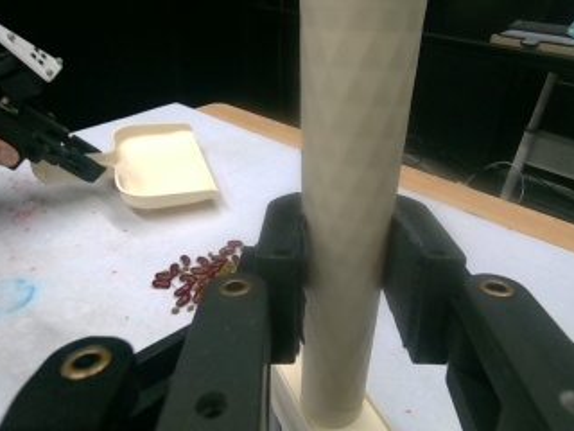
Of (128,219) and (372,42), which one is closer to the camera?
(372,42)

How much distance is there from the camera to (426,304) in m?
0.075

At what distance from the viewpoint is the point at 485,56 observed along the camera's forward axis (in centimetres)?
99.2

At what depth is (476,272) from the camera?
1.173 ft

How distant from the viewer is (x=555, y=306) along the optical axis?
0.321 m

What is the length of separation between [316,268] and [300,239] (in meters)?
0.014

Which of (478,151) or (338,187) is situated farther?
(478,151)

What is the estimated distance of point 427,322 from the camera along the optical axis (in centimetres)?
7.7

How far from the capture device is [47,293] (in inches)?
13.20

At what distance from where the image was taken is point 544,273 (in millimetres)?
354

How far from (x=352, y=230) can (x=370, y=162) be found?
0.016m

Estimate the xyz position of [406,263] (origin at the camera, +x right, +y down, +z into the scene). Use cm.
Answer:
(2.5, 1.0, 8.1)

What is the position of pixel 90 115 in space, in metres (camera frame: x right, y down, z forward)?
(-0.604, -0.308, 1.239)

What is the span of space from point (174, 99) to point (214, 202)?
1140mm

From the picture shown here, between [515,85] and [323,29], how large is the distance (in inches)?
68.56

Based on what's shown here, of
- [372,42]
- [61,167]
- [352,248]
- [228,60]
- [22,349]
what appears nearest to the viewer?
[372,42]

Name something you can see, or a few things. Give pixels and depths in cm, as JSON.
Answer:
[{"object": "brush handle", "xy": [354, 135], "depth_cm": 7.5}, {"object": "beans", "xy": [198, 273], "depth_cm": 35.5}]

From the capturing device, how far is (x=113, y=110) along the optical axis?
129.2 cm
